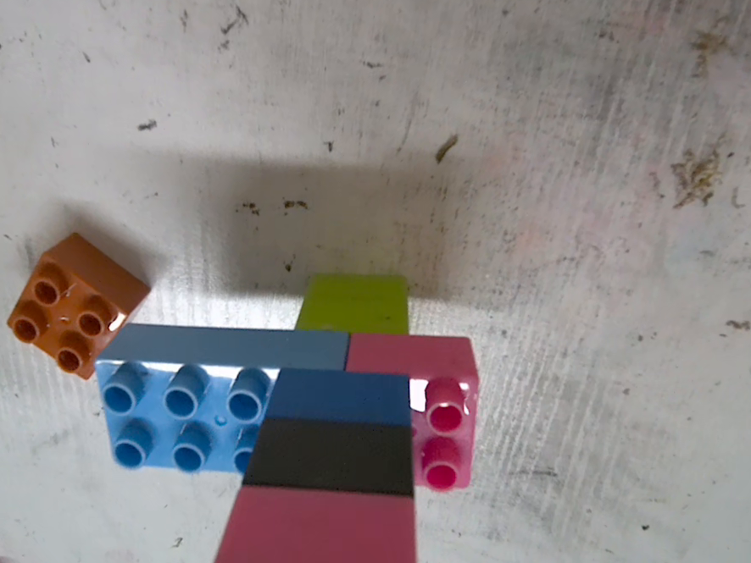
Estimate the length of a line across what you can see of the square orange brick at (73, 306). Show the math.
Real size: about 3.6 cm
Opposite edges: (42, 352), (107, 257)
Size in the image = sqrt((107 - 42)^2 + (352 - 257)^2) = 115 px
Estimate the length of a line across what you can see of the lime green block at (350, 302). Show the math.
Real size: about 3.2 cm
Opposite edges: (302, 302), (407, 304)
Size in the image = sqrt((407 - 302)^2 + (304 - 302)^2) = 105 px
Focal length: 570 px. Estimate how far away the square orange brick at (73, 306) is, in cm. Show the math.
Depth = focal length * real size / size in the image = 570 * 3.6 / 115 = 17.8 cm
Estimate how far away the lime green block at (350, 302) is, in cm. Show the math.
Depth = focal length * real size / size in the image = 570 * 3.2 / 105 = 17.4 cm
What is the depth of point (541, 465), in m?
0.21
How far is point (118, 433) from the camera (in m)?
0.15
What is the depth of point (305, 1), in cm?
15.9
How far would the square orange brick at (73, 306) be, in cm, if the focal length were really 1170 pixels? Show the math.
Depth = focal length * real size / size in the image = 1170 * 3.6 / 115 = 36.6 cm
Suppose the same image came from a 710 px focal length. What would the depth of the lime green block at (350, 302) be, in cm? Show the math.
Depth = focal length * real size / size in the image = 710 * 3.2 / 105 = 21.6 cm
